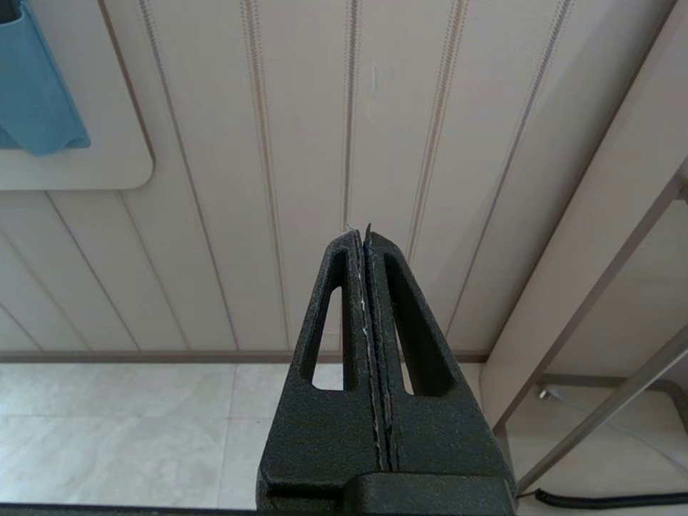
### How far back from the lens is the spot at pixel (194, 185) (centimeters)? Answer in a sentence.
In camera coordinates, the spot at pixel (194, 185) has a depth of 74.3 cm.

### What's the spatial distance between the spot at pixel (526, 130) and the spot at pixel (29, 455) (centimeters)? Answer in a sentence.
The actual distance between the spot at pixel (526, 130) and the spot at pixel (29, 455) is close to 117.4 cm.

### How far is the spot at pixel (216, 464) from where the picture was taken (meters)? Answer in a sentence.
The spot at pixel (216, 464) has a depth from the camera of 0.995 m.

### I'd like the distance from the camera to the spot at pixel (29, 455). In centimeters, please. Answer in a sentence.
The spot at pixel (29, 455) lies at roughly 100.1 cm from the camera.

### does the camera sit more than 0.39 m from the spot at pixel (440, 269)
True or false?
True

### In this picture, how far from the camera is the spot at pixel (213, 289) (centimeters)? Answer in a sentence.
The spot at pixel (213, 289) has a depth from the camera of 94.7 cm.

